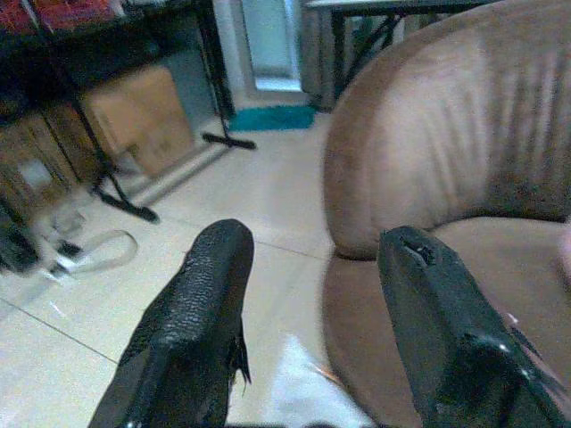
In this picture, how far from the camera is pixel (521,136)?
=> I'd estimate 25.0 in.
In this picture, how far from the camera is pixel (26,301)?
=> I'd estimate 46.1 in.
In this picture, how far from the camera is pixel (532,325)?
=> I'd estimate 19.0 in.
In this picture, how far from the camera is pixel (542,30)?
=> I'd estimate 24.0 in.
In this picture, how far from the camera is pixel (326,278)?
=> I'd estimate 26.0 in.
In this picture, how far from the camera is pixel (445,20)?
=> I'd estimate 26.0 in.
